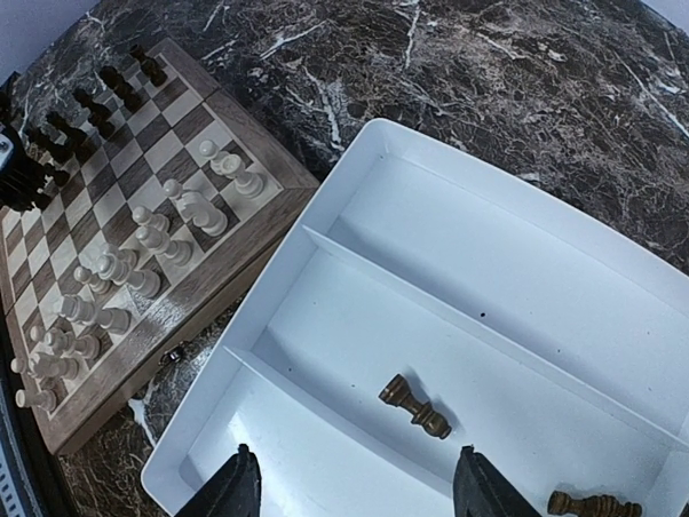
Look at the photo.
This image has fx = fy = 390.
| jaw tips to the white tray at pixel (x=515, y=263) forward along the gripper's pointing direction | 14 centimeters |
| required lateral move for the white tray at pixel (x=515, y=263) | right |
